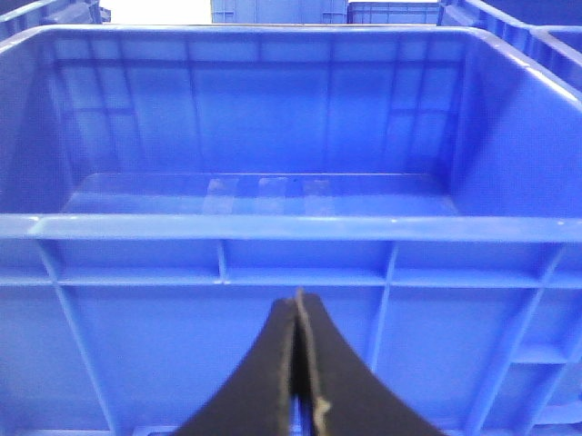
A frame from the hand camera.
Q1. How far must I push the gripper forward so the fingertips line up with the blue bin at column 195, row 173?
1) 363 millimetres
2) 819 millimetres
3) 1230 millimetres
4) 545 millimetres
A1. 1)

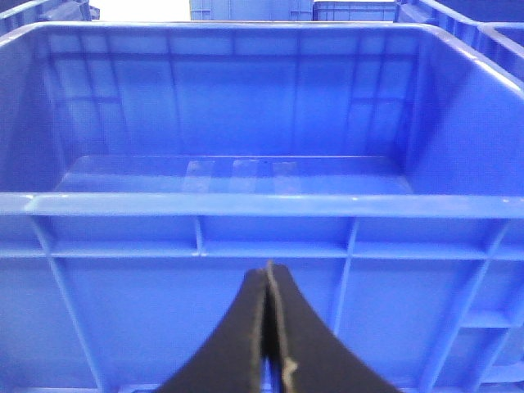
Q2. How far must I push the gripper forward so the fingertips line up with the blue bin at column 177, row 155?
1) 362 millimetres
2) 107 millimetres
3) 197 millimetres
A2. 1)

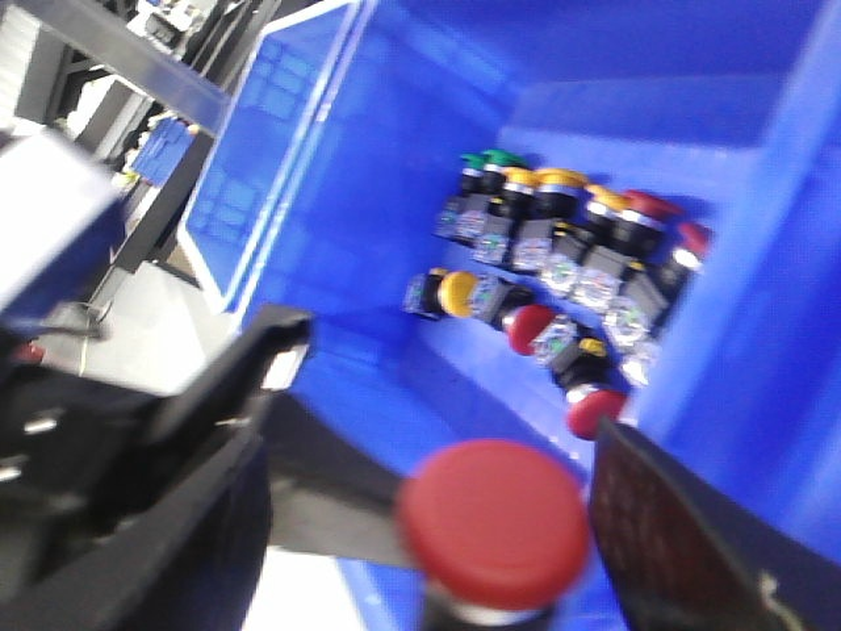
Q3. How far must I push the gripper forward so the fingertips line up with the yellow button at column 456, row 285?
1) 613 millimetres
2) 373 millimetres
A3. 2)

